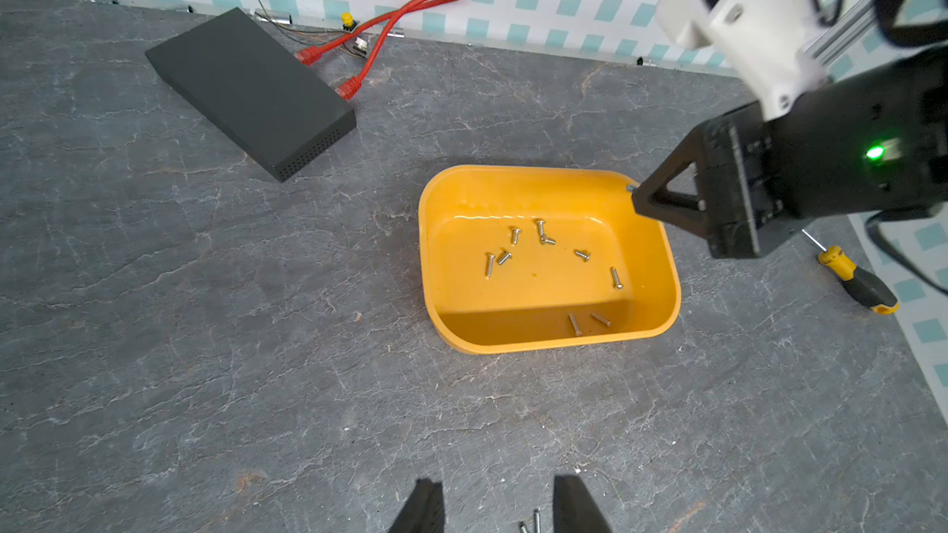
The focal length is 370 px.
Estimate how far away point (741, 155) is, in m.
0.17
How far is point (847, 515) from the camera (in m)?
0.39
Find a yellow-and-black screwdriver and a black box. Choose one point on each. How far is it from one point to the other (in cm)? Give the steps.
Yellow-and-black screwdriver: pixel (861, 283), depth ≈ 48.9 cm
Black box: pixel (238, 76), depth ≈ 35.1 cm
Gap in the image plane ≈ 75.9 cm
Depth gap = 48.9 - 35.1 = 13.8 cm
Total distance = √(gap in the image plane² + depth gap²) = √(75.9² + 13.8²) = 77.1 cm
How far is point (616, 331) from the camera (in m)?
0.39
